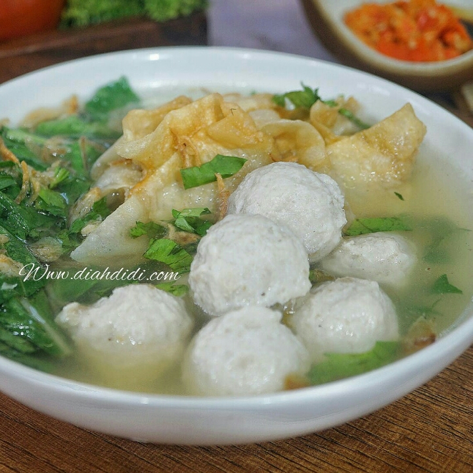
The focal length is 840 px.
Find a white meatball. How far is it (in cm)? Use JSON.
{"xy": [129, 332], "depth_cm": 22.2}
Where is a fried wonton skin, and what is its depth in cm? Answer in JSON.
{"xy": [165, 163], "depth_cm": 27.6}
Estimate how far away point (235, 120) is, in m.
0.276
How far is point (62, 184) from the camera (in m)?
0.286
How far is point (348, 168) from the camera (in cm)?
28.9
